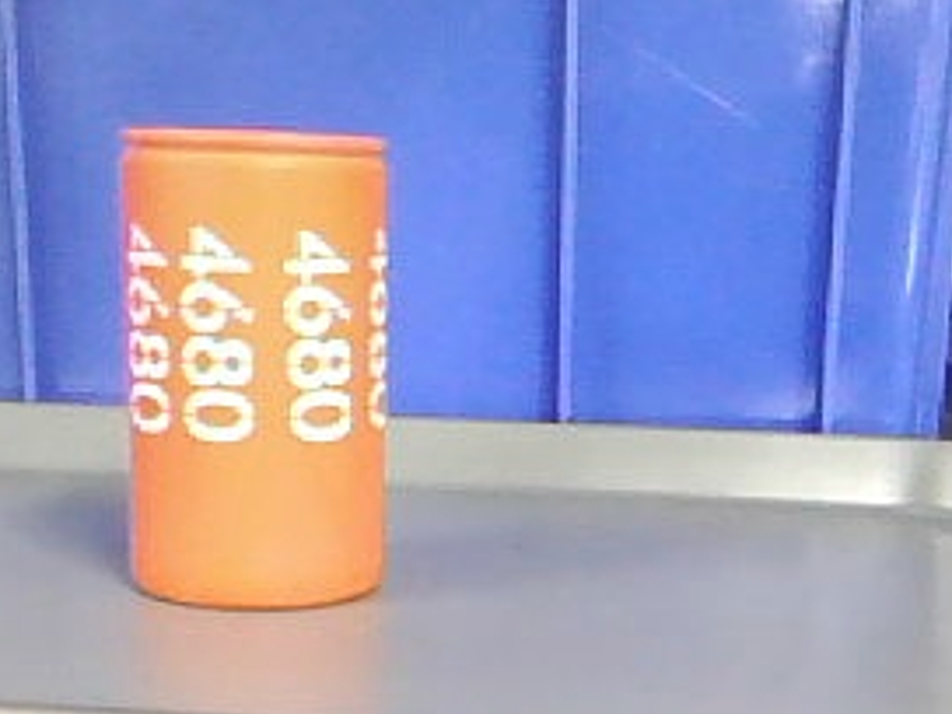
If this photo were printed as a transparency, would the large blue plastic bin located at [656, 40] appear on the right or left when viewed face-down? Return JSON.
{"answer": "left"}

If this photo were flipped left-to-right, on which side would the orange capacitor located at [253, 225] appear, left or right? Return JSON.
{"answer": "right"}

